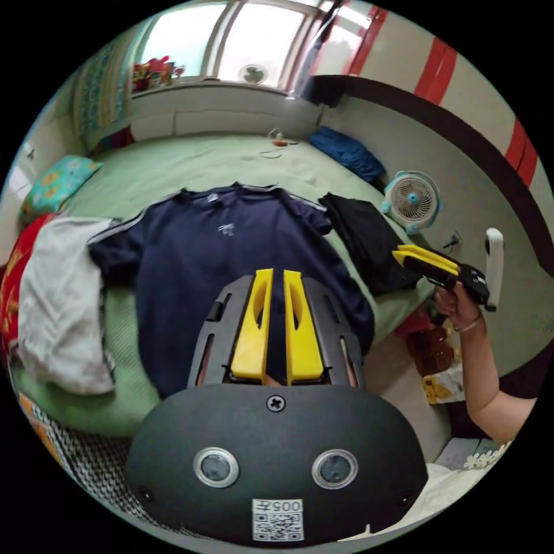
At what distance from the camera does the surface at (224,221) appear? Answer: 0.40 metres.
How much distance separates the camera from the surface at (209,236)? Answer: 0.37 metres.
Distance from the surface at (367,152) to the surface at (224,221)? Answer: 1.24 metres.
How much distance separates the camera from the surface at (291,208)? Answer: 0.47 metres.
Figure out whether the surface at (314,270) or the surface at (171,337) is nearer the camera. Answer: The surface at (171,337).
